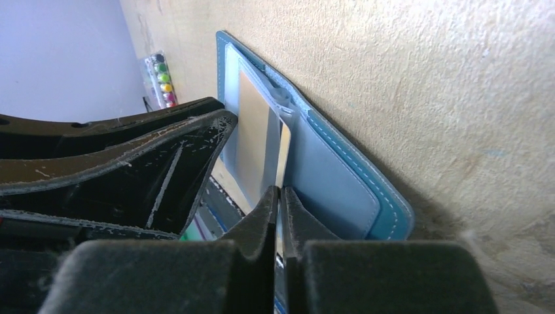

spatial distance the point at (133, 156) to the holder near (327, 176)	9 cm
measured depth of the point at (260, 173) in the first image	17 cm
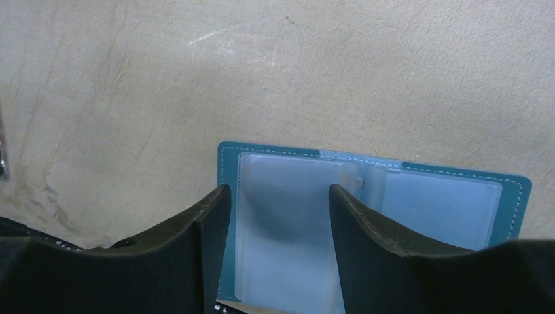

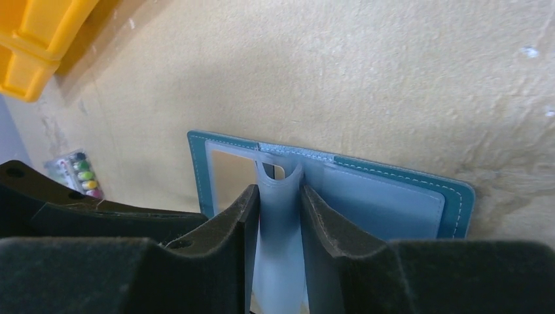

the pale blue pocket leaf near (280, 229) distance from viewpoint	14 cm
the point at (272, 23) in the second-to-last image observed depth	15 cm
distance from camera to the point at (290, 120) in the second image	16 cm
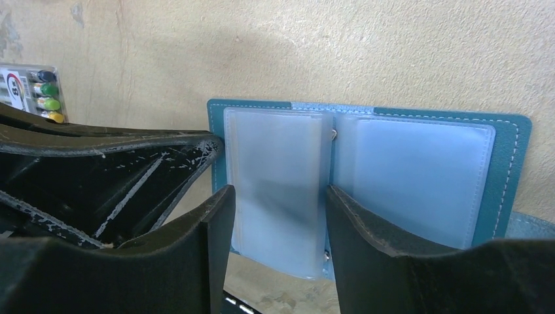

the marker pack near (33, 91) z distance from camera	25 cm
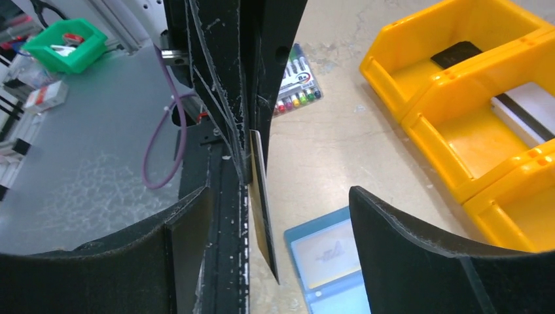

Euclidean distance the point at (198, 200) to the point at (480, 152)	34 cm
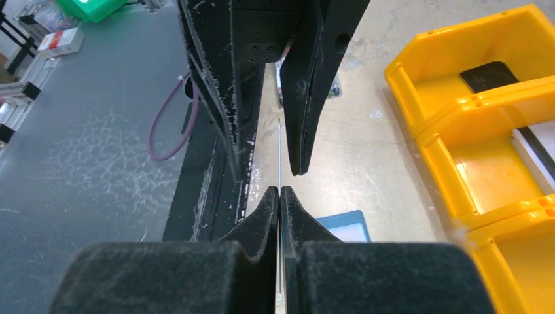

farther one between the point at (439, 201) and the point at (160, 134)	the point at (160, 134)
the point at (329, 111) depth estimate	43 cm
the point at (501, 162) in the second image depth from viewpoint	14 cm
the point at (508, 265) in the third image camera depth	3 cm
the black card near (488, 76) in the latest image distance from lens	39 cm
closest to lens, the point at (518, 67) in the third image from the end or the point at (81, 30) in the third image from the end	the point at (518, 67) in the third image from the end
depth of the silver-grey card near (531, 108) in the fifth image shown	33 cm
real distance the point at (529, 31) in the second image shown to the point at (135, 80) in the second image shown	20 cm
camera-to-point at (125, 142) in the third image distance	26 cm
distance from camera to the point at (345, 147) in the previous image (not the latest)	39 cm
